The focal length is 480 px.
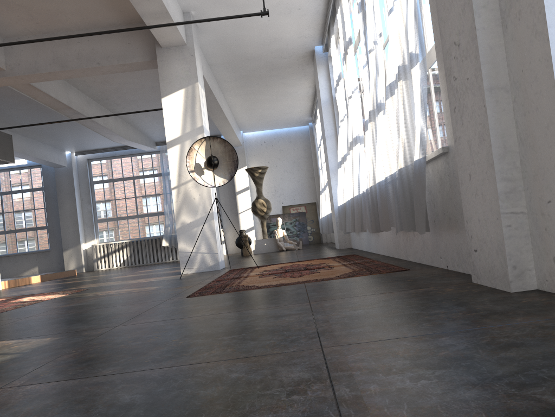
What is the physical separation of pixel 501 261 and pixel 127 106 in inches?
436

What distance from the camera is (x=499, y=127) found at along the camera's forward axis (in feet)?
7.51

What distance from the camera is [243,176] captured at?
15852 mm

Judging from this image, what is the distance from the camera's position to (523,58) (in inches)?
84.6

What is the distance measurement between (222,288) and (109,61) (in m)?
5.03

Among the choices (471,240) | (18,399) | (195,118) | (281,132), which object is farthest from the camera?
(281,132)

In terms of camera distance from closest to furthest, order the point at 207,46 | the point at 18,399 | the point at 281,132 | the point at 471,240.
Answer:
the point at 18,399 < the point at 471,240 < the point at 207,46 < the point at 281,132

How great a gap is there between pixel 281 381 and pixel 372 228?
12.6 ft

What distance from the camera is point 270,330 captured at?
2.06 meters

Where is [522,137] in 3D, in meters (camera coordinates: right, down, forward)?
(1.05, -0.38, 2.24)

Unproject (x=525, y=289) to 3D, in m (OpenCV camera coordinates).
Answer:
(1.07, 0.33, 2.27)

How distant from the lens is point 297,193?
16.2 metres

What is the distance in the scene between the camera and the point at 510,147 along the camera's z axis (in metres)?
2.29

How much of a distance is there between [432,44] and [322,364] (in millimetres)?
2993

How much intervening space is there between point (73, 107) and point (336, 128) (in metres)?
5.38

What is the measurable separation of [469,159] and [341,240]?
6.83 m

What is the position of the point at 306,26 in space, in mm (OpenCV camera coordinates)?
(147, -3357, 8400)

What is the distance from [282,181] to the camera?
16.2 m

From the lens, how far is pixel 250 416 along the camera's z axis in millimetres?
1088

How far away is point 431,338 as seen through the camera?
1588 mm

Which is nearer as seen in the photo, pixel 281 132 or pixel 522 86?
pixel 522 86

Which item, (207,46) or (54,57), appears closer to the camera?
(54,57)
